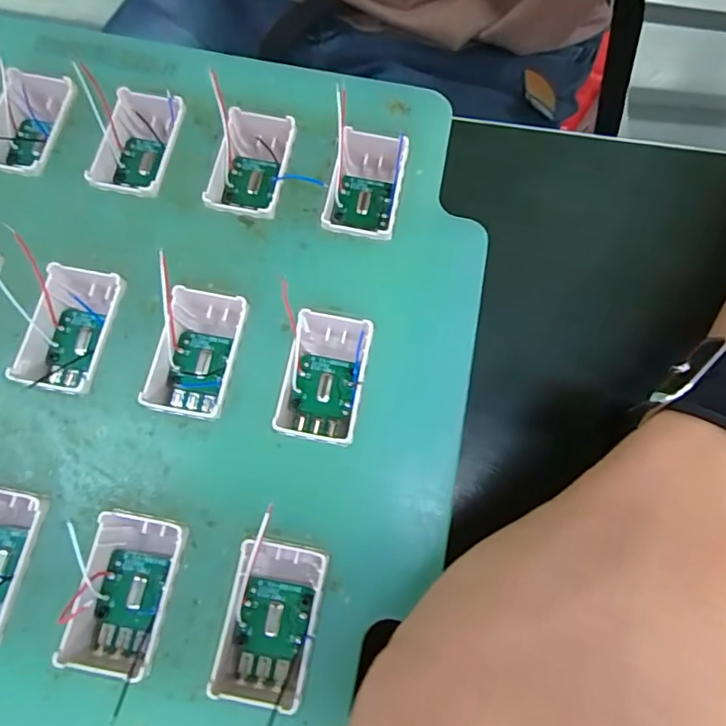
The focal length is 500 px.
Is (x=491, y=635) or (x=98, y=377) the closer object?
(x=491, y=635)

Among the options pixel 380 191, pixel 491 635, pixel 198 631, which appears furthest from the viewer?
pixel 380 191

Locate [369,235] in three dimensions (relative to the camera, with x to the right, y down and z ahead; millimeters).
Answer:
(2, -34, 131)

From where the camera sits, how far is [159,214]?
13.3cm

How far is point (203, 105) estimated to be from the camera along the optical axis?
0.460ft

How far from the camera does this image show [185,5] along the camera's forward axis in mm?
361

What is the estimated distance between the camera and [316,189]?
5.31 inches

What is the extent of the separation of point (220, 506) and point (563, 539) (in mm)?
72

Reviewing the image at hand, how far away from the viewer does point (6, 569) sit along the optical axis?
113 millimetres

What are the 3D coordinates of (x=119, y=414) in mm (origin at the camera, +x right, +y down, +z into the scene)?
(-57, 12, 118)

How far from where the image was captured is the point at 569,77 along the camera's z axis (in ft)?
1.199

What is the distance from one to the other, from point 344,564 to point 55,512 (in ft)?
0.215

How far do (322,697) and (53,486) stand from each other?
0.244ft

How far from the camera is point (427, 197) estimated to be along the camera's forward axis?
5.34 inches

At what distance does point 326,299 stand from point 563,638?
3.41 inches

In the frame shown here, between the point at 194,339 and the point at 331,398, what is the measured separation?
39 mm

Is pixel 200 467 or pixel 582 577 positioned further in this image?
pixel 200 467

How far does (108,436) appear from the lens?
0.381 feet

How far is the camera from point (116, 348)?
122 millimetres

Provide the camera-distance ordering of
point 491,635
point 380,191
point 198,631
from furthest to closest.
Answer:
point 380,191, point 198,631, point 491,635

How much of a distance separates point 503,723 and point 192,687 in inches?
2.58

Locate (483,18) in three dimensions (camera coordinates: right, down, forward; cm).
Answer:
(6.9, -19.8, 28.7)
